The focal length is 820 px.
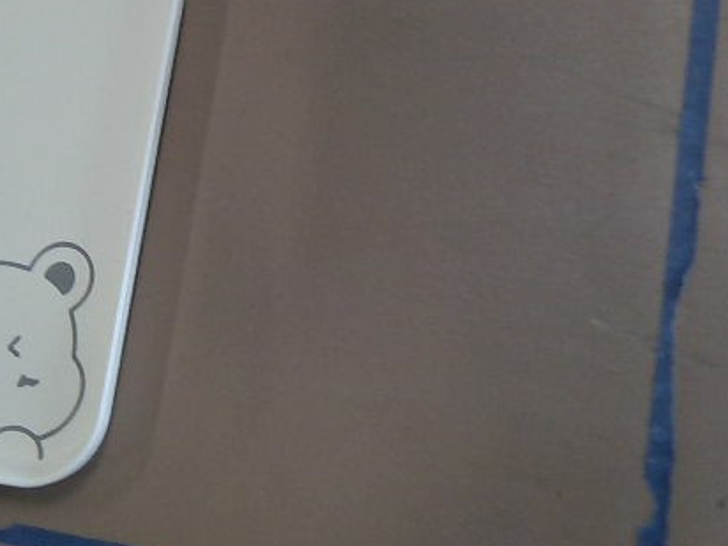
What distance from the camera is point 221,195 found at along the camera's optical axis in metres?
0.37

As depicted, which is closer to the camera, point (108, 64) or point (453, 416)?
point (453, 416)

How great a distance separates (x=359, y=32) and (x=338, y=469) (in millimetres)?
196

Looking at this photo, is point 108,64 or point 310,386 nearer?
point 310,386

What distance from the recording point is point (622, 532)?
0.30 m

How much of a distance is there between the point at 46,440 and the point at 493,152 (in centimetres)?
23.1

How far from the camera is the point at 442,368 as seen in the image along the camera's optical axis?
33.2 cm

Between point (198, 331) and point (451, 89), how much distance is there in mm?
152

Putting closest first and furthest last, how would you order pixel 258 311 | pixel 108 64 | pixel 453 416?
pixel 453 416 → pixel 258 311 → pixel 108 64

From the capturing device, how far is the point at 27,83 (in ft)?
1.34

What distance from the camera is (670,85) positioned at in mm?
348

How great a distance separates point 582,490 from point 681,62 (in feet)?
0.58

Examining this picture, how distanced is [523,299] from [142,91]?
206mm

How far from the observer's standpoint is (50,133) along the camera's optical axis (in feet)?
1.30

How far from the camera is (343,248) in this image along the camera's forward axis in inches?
13.91

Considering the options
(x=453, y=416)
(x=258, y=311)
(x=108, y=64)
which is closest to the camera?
(x=453, y=416)

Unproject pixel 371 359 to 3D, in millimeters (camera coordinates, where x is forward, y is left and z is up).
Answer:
(338, -3, -36)

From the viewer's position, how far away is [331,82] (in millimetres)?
377

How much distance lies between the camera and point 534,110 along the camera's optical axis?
355mm

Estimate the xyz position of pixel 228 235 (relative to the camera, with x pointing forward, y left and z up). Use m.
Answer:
(0.365, 0.061, 0.017)

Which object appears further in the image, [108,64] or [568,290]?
[108,64]

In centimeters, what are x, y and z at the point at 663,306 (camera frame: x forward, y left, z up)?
(32.4, -11.5, -1.3)

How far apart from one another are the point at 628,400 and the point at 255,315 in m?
0.15
